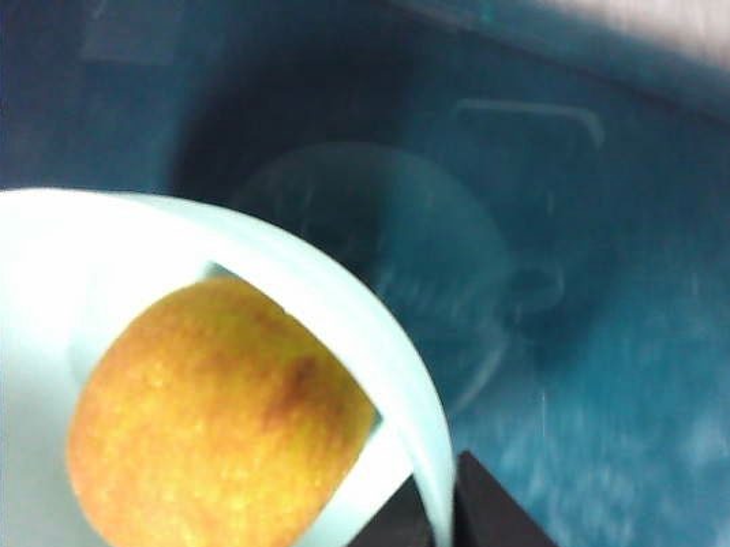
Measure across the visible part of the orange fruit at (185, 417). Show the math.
Real size ≈ 5.4 cm
Edge pixels: (108, 351), (309, 523)
Size in pixels = √((309 − 108)² + (523 − 351)²) = 265 px
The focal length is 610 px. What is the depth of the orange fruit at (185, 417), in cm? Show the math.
Depth = focal length × real size / size in pixels = 610 × 5.4 / 265 = 12.4 cm
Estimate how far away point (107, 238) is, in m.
0.129
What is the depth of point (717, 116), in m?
0.147
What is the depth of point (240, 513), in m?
0.121
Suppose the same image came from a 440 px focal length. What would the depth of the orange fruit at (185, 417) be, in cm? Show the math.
Depth = focal length × real size / size in pixels = 440 × 5.4 / 265 = 9.0 cm
